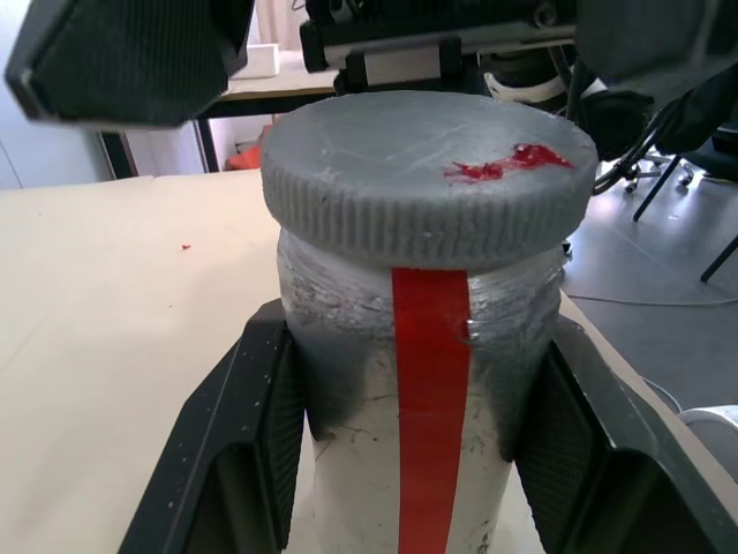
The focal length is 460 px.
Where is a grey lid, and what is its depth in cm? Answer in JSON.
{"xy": [362, 179], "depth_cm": 5.6}
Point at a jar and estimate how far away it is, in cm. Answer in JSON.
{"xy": [413, 339], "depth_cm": 6.0}
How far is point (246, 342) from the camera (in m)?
0.072
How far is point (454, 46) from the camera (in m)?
0.099
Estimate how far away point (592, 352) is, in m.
0.070
